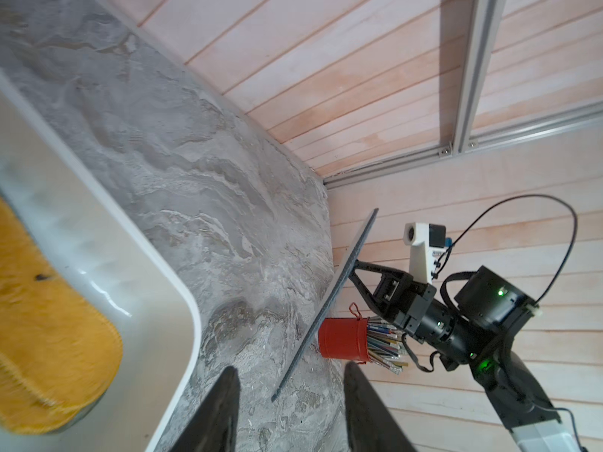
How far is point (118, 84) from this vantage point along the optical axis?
0.849ft

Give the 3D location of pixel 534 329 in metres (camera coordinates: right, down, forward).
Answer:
(0.545, 0.227, 0.607)

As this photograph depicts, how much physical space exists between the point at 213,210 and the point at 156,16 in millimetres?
226

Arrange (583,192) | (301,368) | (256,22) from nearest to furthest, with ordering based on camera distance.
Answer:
1. (256,22)
2. (301,368)
3. (583,192)

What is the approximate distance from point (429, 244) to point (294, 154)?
0.413 m

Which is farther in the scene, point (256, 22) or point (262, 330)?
point (262, 330)

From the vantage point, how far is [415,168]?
75.0 centimetres

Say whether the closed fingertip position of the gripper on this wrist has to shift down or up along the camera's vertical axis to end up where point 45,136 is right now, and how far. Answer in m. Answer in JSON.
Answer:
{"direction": "up", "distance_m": 0.103}

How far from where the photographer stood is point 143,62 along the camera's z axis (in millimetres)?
289

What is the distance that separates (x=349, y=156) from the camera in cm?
71.1

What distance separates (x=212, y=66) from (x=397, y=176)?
576mm

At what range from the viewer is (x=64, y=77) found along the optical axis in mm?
216

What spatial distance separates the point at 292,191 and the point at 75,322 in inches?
17.81

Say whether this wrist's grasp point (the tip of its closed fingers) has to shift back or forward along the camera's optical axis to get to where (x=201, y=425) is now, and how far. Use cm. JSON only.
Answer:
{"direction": "back", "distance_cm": 3.1}

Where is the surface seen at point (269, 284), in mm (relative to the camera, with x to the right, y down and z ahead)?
(-58, 99, 447)

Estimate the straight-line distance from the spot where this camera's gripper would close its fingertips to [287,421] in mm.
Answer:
443

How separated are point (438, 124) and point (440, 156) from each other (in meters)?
0.118

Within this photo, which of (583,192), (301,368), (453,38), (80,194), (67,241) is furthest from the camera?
(583,192)

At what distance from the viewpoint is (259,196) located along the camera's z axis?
45.9cm

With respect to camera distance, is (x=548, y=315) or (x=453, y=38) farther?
(x=548, y=315)

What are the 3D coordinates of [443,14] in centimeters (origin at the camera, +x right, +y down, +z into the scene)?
(19.6, -27.4, 36.3)

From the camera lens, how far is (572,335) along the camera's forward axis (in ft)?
1.905

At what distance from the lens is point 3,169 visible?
0.548 ft

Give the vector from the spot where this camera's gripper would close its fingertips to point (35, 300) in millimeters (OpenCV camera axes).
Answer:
(-168, -8, 61)

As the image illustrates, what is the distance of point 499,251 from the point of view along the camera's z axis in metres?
0.653

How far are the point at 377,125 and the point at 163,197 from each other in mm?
483

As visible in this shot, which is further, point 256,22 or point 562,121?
point 562,121
